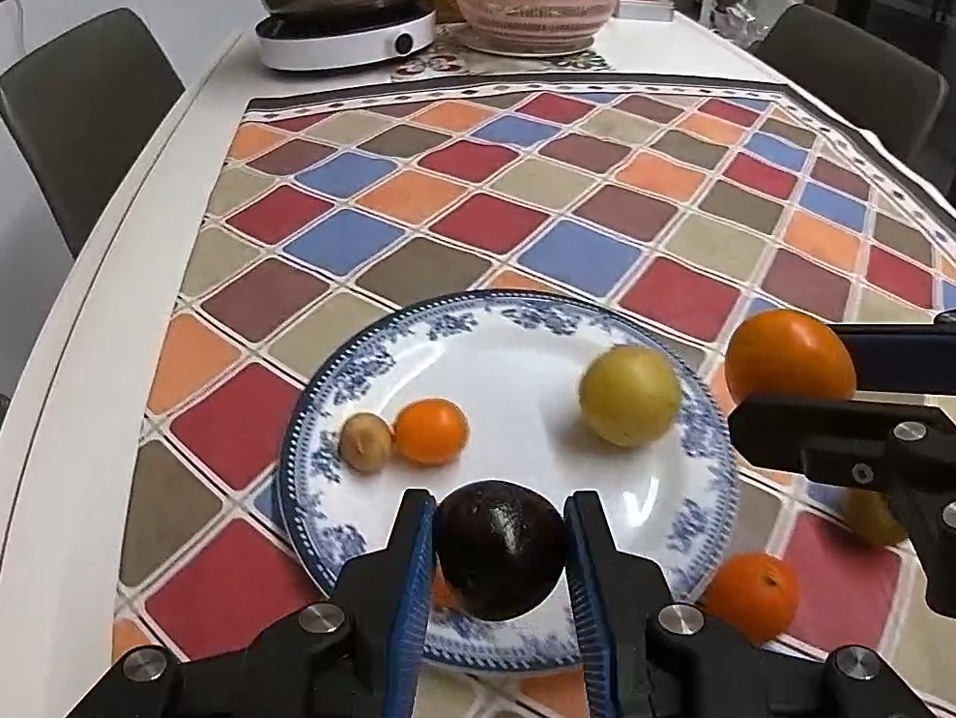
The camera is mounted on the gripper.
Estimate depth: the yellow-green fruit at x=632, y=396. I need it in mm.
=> 261
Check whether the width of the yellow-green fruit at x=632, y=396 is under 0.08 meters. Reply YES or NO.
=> YES
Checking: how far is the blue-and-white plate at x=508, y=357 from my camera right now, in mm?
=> 327
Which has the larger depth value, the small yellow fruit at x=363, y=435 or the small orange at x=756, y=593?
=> small yellow fruit
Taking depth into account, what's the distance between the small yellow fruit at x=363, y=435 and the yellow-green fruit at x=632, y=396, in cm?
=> 12.2
